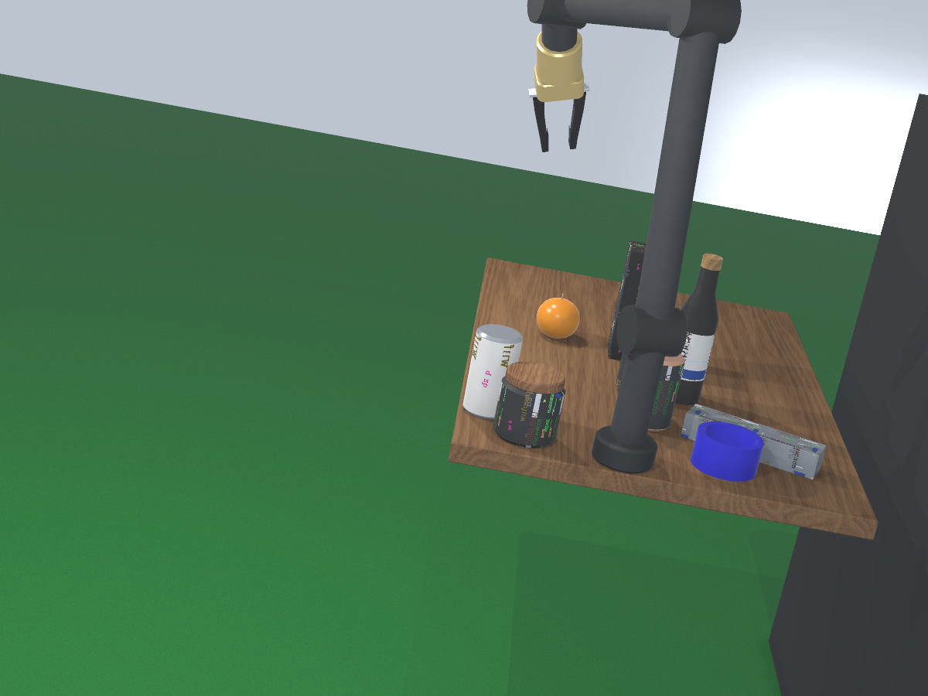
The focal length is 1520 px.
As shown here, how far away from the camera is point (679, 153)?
6.376 ft

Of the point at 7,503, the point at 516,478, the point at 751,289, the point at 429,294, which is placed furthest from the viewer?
the point at 751,289

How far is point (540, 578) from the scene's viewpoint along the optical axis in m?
3.22

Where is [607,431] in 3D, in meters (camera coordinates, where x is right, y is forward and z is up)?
(0.197, 2.082, -0.115)

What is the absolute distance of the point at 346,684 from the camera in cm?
272.5

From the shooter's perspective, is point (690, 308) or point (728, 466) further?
point (690, 308)

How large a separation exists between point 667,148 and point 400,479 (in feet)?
5.74

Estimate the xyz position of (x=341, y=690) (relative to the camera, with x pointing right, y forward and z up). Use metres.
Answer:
(-0.218, 2.704, -0.609)

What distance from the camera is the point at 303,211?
552.5 centimetres

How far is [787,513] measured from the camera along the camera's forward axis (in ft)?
6.72

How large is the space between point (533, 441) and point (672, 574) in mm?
1379

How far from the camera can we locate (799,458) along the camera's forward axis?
7.014 feet

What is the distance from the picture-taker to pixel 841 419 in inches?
113.15

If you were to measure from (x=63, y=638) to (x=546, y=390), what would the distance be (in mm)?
1155

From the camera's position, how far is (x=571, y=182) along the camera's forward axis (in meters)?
6.67

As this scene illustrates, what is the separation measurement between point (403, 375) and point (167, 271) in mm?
937

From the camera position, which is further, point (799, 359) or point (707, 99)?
point (799, 359)
